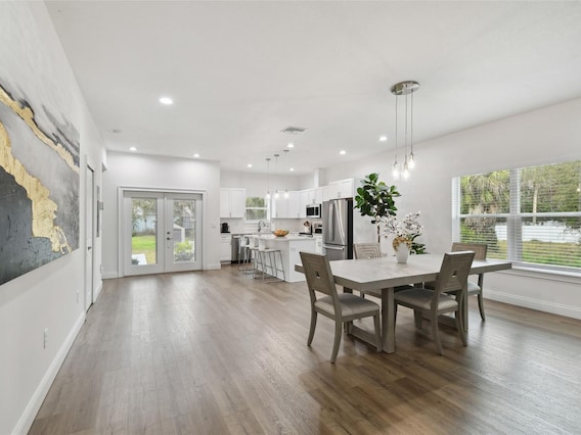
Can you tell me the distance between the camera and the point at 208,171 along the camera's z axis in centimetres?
751

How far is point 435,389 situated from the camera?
228cm

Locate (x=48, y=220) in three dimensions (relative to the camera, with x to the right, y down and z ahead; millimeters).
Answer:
(-1661, 17, 2079)

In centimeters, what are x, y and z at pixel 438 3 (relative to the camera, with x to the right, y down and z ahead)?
(102, -148, 213)

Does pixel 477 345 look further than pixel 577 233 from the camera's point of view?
No

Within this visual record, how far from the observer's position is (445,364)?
8.82 ft

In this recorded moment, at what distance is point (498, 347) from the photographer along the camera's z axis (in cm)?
302

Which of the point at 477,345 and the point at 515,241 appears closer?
the point at 477,345

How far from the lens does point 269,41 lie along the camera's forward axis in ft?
8.40

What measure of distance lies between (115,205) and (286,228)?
16.7ft

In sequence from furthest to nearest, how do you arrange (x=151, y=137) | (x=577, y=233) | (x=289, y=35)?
(x=151, y=137)
(x=577, y=233)
(x=289, y=35)

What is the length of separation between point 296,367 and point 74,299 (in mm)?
2451

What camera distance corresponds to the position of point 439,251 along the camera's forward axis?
5.51 metres

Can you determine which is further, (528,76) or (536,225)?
(536,225)

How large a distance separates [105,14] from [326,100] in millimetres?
2398

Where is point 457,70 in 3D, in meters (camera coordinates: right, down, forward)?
(1.67, -1.47, 3.09)

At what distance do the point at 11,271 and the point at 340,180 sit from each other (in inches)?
280

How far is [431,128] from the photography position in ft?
16.2

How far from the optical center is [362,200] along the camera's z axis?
211 inches

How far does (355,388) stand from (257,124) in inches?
148

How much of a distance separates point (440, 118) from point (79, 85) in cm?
467

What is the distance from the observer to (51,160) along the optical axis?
2.14 m

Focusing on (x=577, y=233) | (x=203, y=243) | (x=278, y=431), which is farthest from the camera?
(x=203, y=243)
